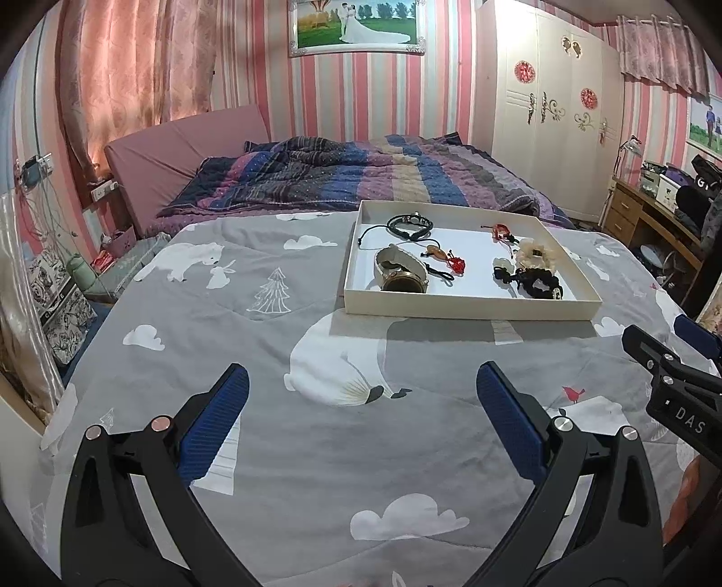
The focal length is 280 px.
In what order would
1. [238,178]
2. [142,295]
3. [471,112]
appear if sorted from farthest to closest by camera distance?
1. [471,112]
2. [238,178]
3. [142,295]

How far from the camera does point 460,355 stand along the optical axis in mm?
249

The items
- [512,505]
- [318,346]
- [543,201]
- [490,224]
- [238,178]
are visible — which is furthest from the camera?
[238,178]

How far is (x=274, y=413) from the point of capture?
0.667ft

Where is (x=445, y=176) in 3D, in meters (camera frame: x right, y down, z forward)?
(0.465, -0.613, 1.397)

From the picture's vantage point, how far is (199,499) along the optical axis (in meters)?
0.14

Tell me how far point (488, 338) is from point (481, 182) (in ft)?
4.33

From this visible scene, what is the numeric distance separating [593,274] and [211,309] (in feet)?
1.88

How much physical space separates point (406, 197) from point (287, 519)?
1159mm

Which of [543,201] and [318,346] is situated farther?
[543,201]

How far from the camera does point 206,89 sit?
1488 mm

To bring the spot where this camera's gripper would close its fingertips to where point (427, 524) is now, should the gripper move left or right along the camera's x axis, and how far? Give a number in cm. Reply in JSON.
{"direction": "right", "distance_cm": 4.5}

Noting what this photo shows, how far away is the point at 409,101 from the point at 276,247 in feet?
8.85

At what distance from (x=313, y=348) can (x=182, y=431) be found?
0.20 metres

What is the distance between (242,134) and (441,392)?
2630 mm

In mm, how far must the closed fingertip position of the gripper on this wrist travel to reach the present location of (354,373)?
114

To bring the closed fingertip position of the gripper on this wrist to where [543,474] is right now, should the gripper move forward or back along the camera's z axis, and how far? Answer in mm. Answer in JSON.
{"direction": "back", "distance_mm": 81}

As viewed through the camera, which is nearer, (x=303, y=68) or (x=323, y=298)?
(x=323, y=298)

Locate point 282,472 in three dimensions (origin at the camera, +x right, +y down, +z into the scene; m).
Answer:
(-0.057, 0.133, 0.164)

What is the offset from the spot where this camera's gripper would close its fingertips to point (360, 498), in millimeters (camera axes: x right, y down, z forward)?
(0, 109, 21)

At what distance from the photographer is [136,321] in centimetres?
27.3

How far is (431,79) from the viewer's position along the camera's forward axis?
6.981 ft

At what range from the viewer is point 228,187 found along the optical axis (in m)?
1.36

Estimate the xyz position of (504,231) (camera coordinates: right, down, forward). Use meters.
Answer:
(0.256, -0.101, 0.444)

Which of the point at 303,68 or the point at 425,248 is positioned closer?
the point at 425,248

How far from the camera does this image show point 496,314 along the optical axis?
0.912 feet

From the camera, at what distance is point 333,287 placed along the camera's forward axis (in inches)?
12.91
